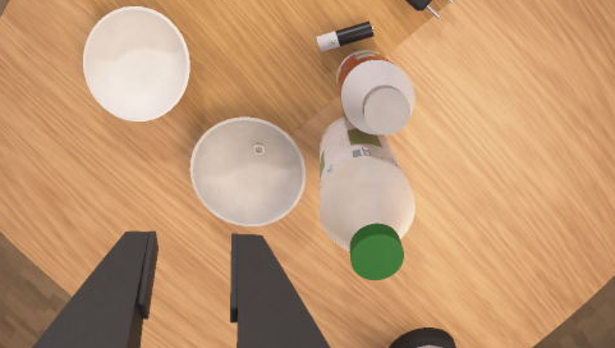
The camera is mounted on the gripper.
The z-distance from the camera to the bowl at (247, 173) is 0.433 m.
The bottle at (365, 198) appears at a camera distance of 0.269 m.
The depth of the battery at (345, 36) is 0.374 m.
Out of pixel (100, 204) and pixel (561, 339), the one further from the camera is pixel (561, 339).
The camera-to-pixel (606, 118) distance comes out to 0.407 m.
